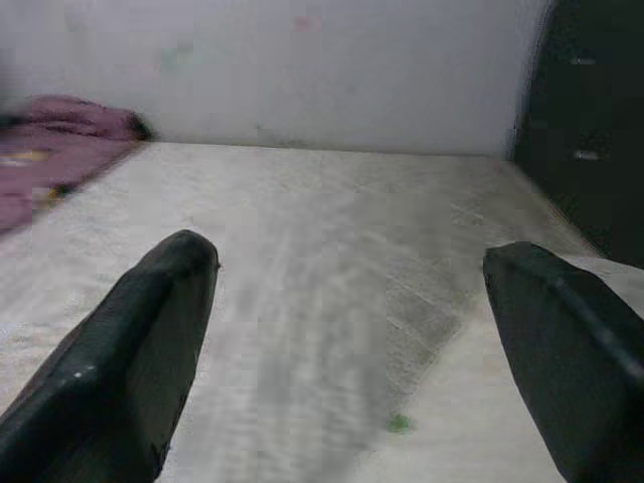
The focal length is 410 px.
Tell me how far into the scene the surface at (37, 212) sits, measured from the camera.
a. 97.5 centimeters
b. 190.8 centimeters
a.
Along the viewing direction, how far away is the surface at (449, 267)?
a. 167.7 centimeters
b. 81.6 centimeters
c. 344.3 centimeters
b.
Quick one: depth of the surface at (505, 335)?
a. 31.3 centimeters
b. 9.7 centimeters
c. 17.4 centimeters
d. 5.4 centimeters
b.
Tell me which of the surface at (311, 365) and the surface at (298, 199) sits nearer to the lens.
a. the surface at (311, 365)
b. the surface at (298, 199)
a.
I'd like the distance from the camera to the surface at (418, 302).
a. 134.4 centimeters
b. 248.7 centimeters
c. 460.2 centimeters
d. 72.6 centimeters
d.
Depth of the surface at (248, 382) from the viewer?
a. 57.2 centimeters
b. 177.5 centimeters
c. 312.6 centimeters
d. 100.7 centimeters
a.
